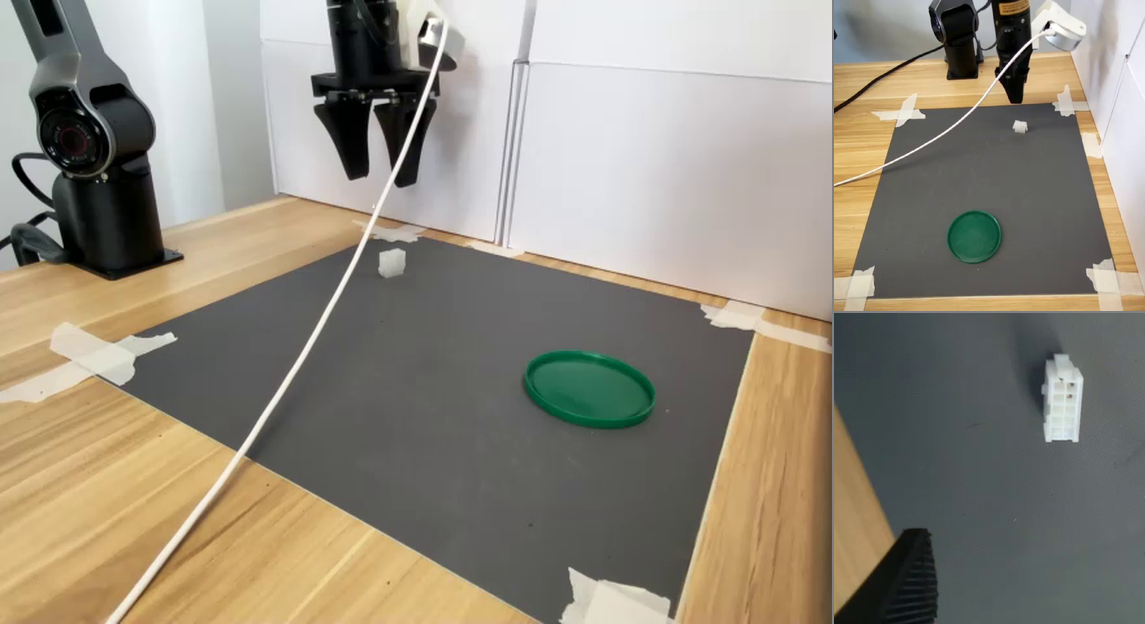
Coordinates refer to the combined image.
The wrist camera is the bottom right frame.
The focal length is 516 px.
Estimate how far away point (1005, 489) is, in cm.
21.4
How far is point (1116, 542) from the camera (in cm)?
15.5
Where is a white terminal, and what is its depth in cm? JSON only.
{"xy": [1063, 401], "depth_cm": 17.9}
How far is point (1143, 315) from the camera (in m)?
0.190
